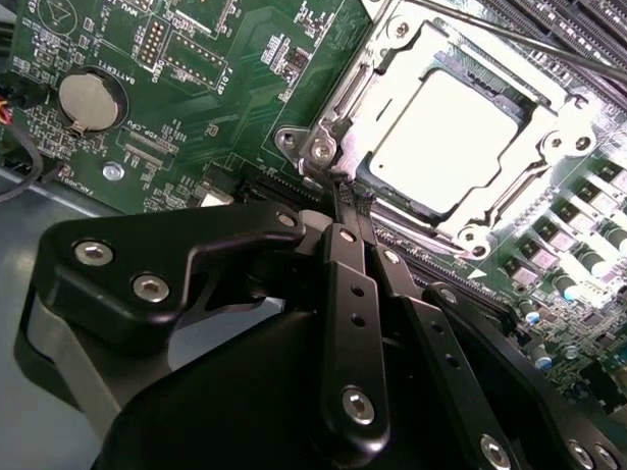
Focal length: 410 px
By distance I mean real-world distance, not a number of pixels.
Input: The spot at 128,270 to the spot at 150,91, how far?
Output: 0.091 metres
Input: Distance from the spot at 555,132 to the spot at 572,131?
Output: 0.009 metres
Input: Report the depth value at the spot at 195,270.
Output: 0.087 metres
